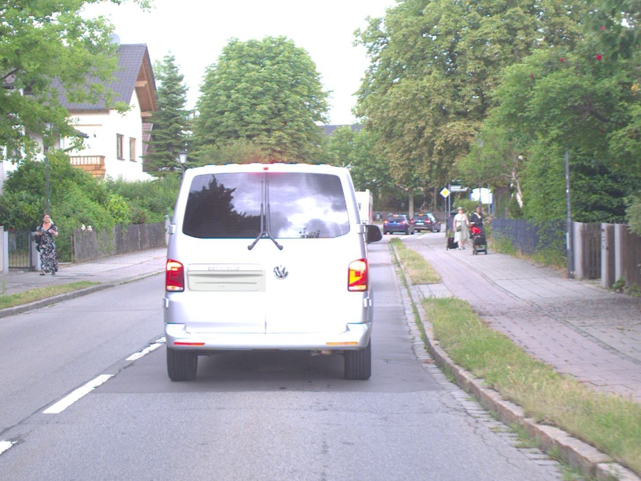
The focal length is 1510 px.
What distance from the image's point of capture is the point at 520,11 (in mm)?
60797

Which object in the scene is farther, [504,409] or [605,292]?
[605,292]

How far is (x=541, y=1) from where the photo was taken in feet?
199

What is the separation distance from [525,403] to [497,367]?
83.5 inches

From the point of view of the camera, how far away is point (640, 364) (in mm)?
13666

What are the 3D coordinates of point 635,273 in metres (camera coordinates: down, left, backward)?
(0.53, -5.21, -25.12)

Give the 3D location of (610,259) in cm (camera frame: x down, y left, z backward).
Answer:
(37, -586, -3075)

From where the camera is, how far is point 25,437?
10.3 meters

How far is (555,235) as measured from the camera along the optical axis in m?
37.3

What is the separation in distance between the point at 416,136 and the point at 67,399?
5289 cm

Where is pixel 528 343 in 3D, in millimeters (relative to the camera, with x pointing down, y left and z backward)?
(1096, -2229, -16249)

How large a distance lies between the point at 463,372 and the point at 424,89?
47929 millimetres

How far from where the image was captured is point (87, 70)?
1307 inches

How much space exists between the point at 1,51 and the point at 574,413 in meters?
21.3

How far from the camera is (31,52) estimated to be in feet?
101

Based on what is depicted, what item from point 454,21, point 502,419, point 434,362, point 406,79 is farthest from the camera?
point 406,79

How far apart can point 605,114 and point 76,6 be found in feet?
47.7

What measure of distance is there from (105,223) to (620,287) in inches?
972

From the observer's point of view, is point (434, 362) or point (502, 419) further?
point (434, 362)

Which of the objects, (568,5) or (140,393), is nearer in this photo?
(140,393)

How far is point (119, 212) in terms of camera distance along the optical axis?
50.7 meters

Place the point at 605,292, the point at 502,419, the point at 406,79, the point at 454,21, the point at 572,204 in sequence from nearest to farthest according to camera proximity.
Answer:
the point at 502,419 < the point at 605,292 < the point at 572,204 < the point at 454,21 < the point at 406,79

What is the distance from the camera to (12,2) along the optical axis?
103ft
